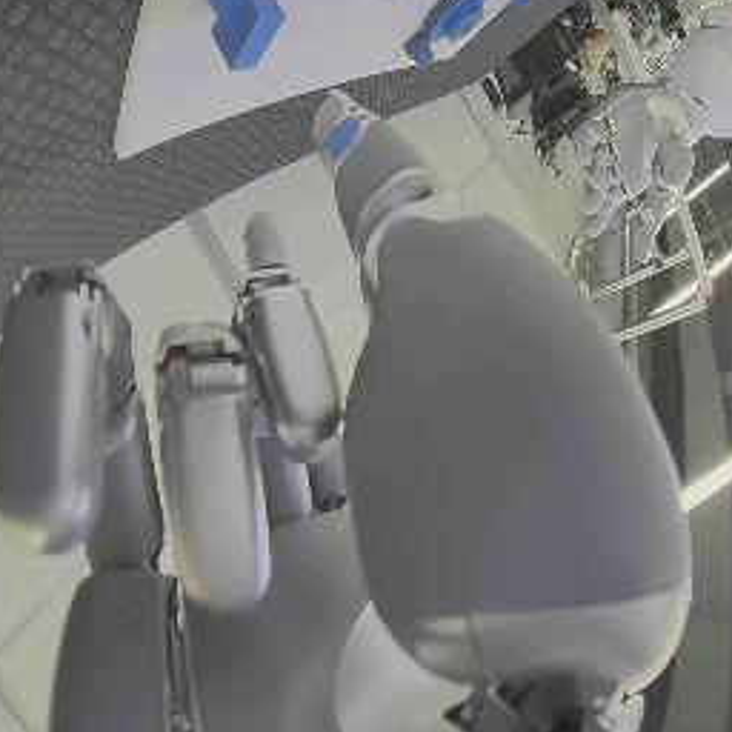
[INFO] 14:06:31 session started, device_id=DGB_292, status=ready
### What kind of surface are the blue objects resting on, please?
A flat white surface

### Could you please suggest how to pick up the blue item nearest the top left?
Grip it gently by opposite sides

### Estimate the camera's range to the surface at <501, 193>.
approx. 55.4 inches

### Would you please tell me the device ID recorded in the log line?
The device ID is DGB_292.

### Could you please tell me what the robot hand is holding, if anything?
The robot hand does not appear to be holding anything.

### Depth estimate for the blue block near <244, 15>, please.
approx. 3.8 inches

